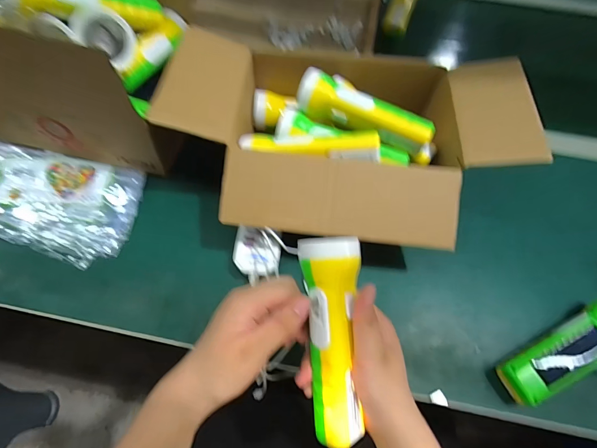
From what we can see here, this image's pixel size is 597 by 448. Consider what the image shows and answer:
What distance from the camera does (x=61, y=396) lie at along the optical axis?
98.1 cm

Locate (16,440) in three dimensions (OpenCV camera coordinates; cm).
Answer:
(-78.9, 60.6, 92.0)

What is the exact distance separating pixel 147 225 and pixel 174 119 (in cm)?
15.9

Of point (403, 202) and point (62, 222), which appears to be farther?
point (62, 222)

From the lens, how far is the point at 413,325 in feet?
1.302

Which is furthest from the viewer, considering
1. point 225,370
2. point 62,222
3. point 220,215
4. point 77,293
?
point 62,222

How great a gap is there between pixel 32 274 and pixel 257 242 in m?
0.282

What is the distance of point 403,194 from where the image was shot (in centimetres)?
37.3

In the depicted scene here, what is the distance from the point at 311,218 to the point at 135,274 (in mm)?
238

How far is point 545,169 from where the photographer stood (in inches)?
24.25

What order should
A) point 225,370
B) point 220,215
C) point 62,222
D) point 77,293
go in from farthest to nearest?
point 62,222 → point 77,293 → point 220,215 → point 225,370

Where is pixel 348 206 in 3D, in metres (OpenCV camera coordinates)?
(0.057, -0.019, 0.371)

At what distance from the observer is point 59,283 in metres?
0.404

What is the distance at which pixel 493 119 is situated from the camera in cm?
40.0

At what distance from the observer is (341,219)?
0.370m

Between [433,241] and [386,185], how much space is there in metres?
0.081

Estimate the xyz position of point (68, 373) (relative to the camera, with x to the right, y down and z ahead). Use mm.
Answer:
(-686, 445, 980)

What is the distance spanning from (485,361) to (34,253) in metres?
0.564

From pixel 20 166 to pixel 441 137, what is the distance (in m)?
0.578

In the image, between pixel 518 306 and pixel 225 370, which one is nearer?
pixel 225 370

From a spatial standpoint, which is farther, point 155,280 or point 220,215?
point 155,280

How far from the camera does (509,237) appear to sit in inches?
19.53

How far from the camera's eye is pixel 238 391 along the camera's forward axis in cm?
24.6
